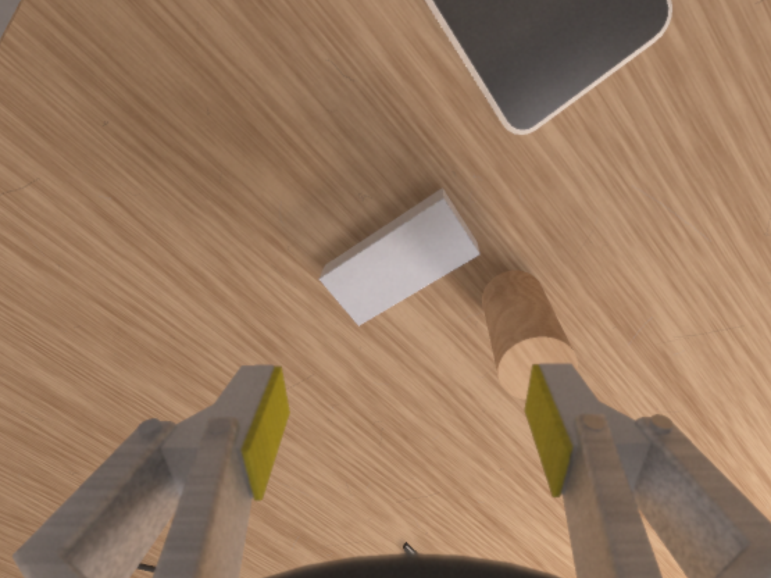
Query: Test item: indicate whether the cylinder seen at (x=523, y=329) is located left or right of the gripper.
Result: Right
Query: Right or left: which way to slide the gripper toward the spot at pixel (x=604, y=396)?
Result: Right
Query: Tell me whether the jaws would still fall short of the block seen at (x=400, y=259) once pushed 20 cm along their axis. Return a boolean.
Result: False
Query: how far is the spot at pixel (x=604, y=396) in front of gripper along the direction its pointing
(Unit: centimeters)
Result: Roughly 9.8 cm
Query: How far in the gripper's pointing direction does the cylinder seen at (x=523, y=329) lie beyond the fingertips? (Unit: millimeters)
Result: Roughly 49 mm
